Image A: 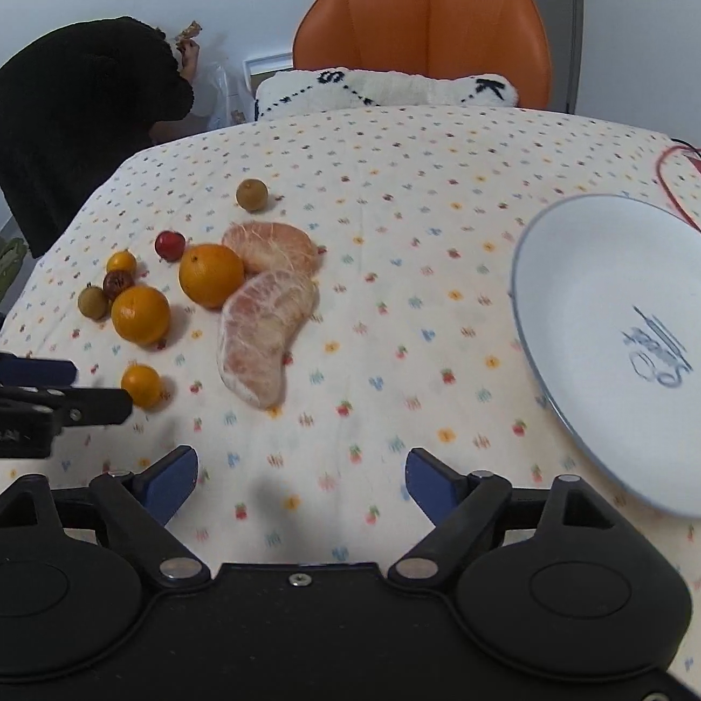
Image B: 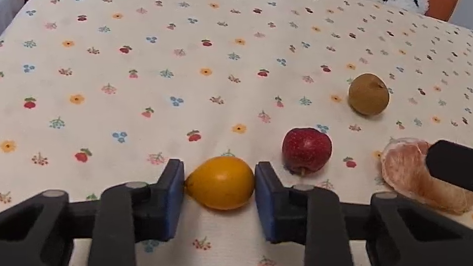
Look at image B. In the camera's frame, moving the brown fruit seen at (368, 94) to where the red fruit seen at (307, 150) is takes 5.2 cm left, 2.5 cm down and 4.9 cm back.
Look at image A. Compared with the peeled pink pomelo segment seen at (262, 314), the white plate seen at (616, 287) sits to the right in the photo.
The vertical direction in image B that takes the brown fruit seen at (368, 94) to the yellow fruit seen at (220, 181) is down.
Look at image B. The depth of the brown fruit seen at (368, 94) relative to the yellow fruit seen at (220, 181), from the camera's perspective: farther.
